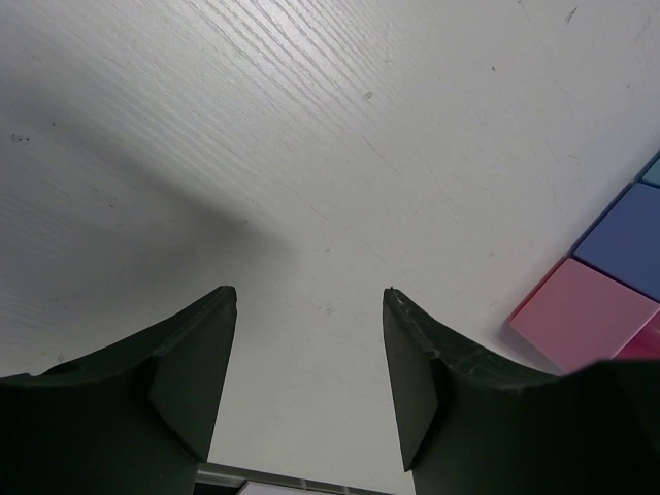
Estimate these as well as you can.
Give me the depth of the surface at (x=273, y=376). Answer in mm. I'd say 255 mm.
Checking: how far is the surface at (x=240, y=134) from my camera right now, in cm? It's roughly 17.7 cm from the lens.
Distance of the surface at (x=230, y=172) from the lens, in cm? The depth is 18.3 cm.
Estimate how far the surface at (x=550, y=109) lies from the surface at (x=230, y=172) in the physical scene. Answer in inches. approx 7.7 in
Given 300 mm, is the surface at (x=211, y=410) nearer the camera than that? Yes.
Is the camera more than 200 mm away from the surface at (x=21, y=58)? No.
